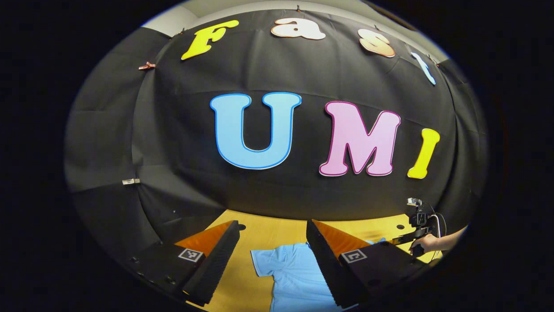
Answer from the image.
The nearer to the camera, of the spot at pixel (x=209, y=95) and the spot at pixel (x=342, y=76), is the spot at pixel (x=342, y=76).
The camera is separated from the spot at pixel (x=249, y=200) by 0.62 metres.
Seen from the camera, the spot at pixel (x=234, y=259) lies at a depth of 0.36 metres.
